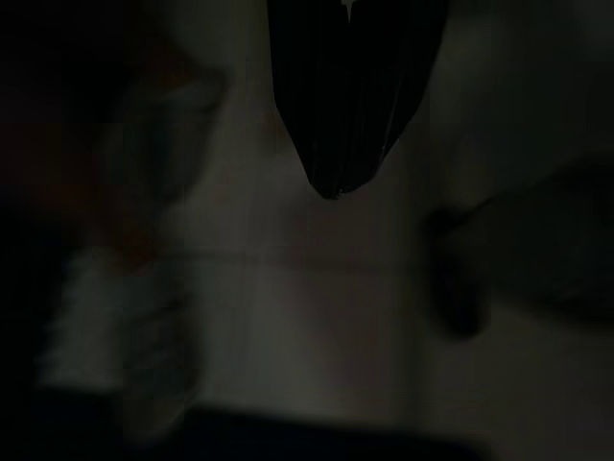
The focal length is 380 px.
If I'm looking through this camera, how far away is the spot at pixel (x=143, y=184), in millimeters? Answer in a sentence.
The distance from the camera to the spot at pixel (x=143, y=184) is 771mm.
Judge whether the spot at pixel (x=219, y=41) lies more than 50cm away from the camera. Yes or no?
Yes
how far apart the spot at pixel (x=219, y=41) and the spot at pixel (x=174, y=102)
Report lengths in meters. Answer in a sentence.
A straight line from the spot at pixel (x=219, y=41) to the spot at pixel (x=174, y=102) would be 0.169m long.
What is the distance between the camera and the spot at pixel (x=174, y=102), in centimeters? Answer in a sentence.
The spot at pixel (x=174, y=102) appears at a camera distance of 80.4cm.
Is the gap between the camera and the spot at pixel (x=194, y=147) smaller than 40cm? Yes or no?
No
